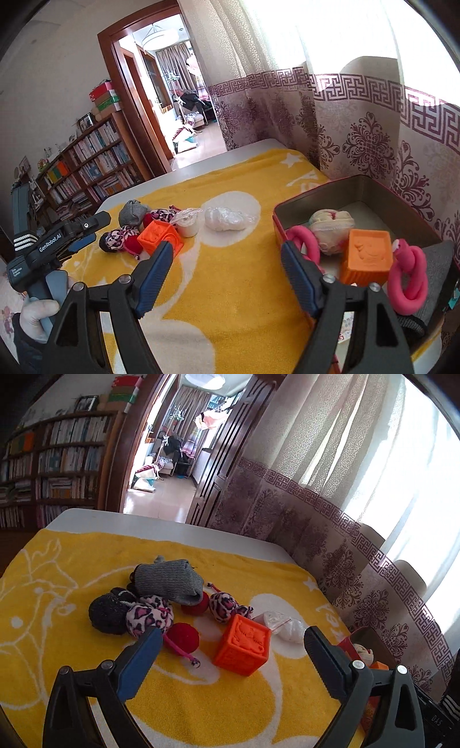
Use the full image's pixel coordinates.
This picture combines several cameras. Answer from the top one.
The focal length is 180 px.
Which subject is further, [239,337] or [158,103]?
[158,103]

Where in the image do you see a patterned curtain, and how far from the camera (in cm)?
(359, 121), 24.2 cm

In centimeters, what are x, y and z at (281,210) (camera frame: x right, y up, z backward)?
(7.5, -2.0, -23.3)

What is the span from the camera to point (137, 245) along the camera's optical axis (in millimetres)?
311

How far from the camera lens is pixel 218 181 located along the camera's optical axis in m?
0.46

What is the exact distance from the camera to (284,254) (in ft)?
0.34

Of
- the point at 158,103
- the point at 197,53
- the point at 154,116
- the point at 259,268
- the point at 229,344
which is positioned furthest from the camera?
the point at 158,103

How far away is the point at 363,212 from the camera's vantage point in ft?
0.74

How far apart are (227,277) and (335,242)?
5.83 inches

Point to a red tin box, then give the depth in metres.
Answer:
[302, 201], 0.236 metres

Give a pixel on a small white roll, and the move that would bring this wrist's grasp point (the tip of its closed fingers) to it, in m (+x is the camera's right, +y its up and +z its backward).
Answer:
(188,226), offset (-0.065, -0.015, -0.166)

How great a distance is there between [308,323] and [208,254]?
0.18 metres

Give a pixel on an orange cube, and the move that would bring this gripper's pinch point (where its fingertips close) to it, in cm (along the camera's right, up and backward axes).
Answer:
(367, 258), offset (13.9, -2.5, 0.3)

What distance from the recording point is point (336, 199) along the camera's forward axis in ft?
0.80

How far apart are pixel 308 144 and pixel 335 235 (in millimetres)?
366

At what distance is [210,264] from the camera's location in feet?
0.84

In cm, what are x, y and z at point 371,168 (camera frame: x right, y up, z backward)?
(30.2, 5.9, -27.1)

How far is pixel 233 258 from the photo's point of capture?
253 millimetres

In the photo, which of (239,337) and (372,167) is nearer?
(239,337)

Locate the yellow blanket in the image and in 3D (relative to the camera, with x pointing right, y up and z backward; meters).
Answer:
(230, 277), at (0.006, -0.111, -0.227)

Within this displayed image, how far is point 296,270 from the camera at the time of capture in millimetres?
83

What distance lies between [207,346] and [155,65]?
5.18 metres
